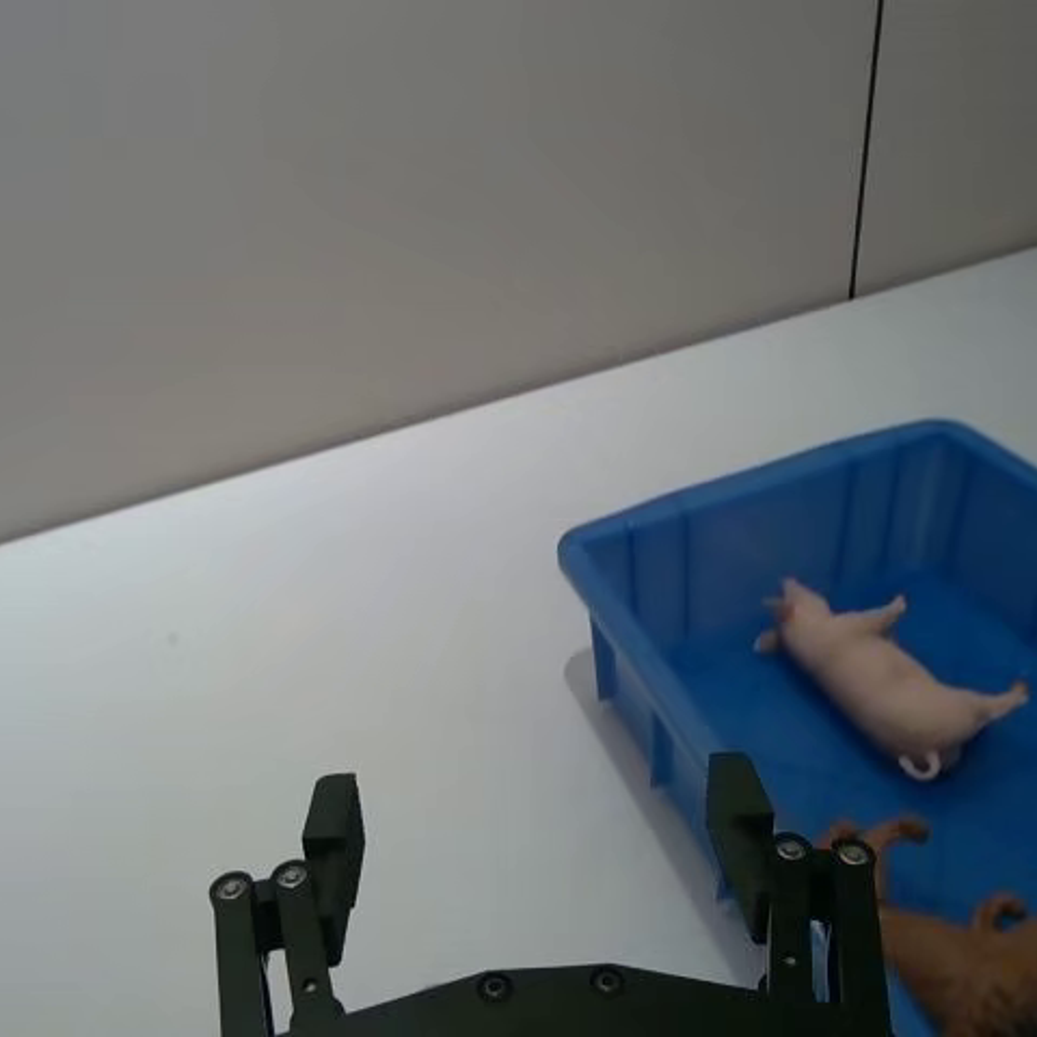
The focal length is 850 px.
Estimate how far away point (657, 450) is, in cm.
47.6
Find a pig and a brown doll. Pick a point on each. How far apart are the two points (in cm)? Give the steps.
Pig: pixel (919, 718), depth ≈ 27.0 cm
Brown doll: pixel (981, 977), depth ≈ 21.0 cm
Offset across the image ≈ 5.2 cm
Depth offset = 27.0 − 21.0 = 6.0 cm
Straight-line distance = √(offset across the image² + depth offset²) = √(5.2² + 6.0²) = 7.9 cm
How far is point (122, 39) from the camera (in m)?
0.380
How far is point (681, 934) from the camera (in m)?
0.259
